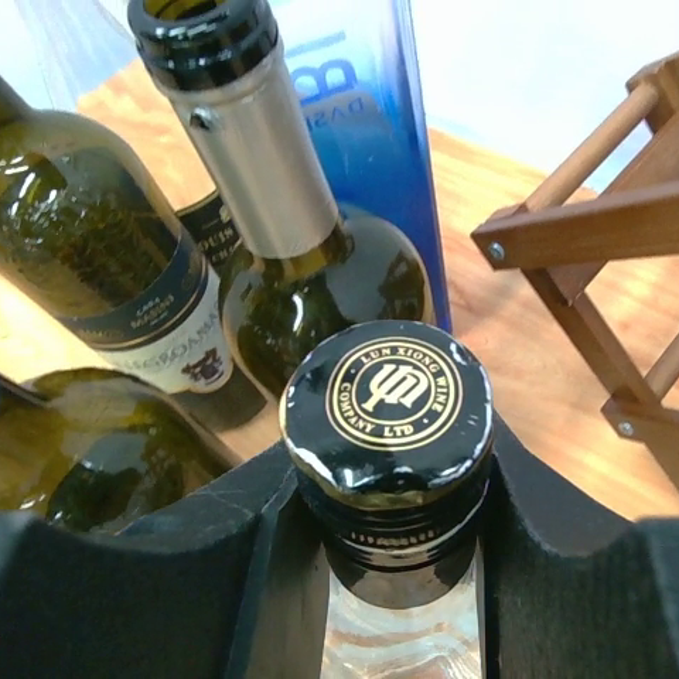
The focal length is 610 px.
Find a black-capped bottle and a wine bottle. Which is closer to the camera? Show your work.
Black-capped bottle: at (385, 406), depth ~ 8.9 cm
Wine bottle: at (60, 208), depth ~ 23.0 cm
Comparison: 8.9 < 23.0
Answer: black-capped bottle
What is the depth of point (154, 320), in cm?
28.2
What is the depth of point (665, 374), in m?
0.278
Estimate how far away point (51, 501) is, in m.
0.155
